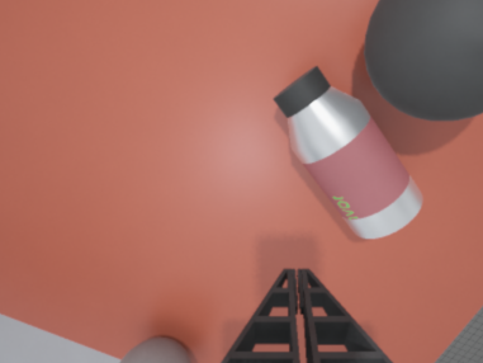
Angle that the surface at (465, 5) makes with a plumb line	67°
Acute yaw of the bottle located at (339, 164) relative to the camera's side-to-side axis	50°
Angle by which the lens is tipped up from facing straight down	28°
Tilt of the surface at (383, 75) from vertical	24°
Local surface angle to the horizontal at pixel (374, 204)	0°
